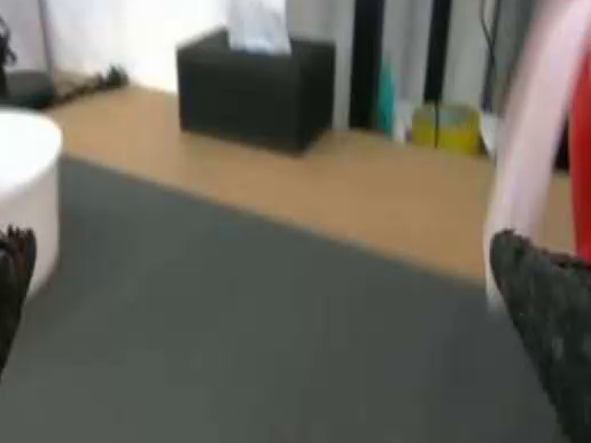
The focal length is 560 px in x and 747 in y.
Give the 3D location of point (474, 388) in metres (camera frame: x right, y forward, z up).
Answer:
(0.137, 0.450, -0.098)

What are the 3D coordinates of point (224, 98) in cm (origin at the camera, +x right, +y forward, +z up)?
(-10.5, 80.1, 13.2)

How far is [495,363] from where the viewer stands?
47.3 centimetres

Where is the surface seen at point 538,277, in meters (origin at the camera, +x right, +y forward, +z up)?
(0.048, 0.118, -0.009)

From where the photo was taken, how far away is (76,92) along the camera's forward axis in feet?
3.117

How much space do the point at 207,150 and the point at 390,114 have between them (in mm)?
454

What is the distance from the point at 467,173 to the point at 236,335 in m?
0.394

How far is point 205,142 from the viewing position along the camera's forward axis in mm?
814

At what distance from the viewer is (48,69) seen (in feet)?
3.593

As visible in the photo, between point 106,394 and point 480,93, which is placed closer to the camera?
point 106,394

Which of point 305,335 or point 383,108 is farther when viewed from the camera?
point 383,108

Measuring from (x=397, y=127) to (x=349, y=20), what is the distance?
0.192 m

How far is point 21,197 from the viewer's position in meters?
0.457

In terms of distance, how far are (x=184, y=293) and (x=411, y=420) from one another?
9.02 inches

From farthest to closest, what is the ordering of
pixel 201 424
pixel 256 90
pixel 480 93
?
pixel 480 93
pixel 256 90
pixel 201 424

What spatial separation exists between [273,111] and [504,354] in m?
0.404

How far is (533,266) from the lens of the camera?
0.120 m

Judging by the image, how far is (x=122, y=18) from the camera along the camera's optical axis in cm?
99.6

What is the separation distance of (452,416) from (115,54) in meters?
0.830

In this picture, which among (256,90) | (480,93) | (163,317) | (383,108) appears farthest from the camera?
(480,93)

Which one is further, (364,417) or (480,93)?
(480,93)

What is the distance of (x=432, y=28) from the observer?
142.6cm

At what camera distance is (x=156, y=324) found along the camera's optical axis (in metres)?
0.497
